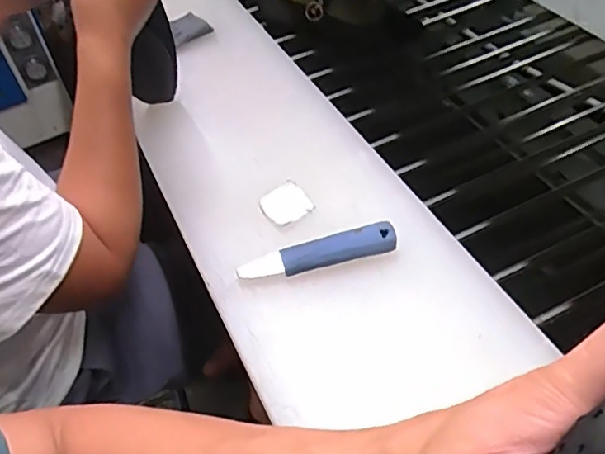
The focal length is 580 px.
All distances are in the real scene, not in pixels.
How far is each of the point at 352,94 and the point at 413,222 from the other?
1.151 ft

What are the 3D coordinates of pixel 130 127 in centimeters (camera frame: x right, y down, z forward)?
(-17.6, -10.2, 59.0)

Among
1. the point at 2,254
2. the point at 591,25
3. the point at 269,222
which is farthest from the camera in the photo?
the point at 269,222

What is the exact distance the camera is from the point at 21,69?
1712 millimetres

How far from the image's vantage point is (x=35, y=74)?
175.6cm

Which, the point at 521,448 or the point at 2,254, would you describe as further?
the point at 2,254

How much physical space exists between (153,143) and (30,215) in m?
0.321

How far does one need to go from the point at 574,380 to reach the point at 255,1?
3.221 feet

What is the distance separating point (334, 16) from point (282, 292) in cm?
53.9

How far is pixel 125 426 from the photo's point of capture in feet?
1.182

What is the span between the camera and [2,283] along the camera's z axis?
0.450 metres

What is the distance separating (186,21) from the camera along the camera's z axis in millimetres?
905

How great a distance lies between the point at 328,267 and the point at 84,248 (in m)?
0.226

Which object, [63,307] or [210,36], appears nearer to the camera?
[63,307]

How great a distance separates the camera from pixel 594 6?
37.5cm

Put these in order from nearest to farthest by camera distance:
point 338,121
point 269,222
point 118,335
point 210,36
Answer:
point 269,222, point 118,335, point 338,121, point 210,36

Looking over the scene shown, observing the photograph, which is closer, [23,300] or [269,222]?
[23,300]

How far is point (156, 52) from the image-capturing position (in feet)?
2.254

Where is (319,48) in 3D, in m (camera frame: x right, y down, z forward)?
(0.026, -0.284, 0.914)

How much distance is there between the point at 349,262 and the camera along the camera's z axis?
570 millimetres

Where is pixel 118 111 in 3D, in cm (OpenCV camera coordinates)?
(-18.7, -11.7, 58.4)

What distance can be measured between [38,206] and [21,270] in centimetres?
5.3

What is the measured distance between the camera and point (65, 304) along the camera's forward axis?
54.3cm
